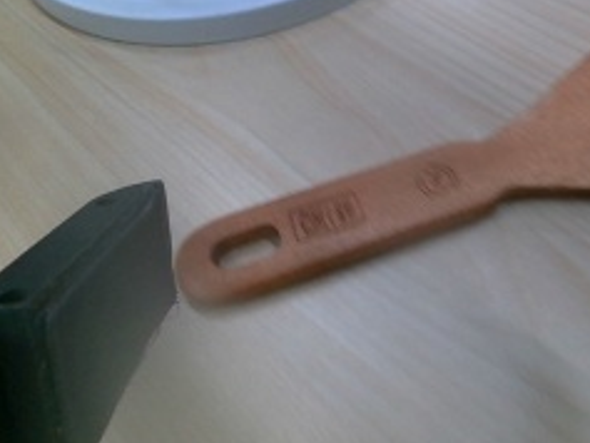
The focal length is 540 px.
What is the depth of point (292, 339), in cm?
14.1
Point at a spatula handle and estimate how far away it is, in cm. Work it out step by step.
Position in the image: (332, 225)
Edges: (327, 185), (352, 261)
Size in pixels = sqrt((352 - 327)^2 + (261 - 185)^2) = 80 px
Physical size: about 2.3 cm
Distance from the camera = focal length * physical size / size in pixels = 540 * 2.3 / 80 = 15.5 cm
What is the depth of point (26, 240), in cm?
16.4
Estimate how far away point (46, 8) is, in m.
0.223
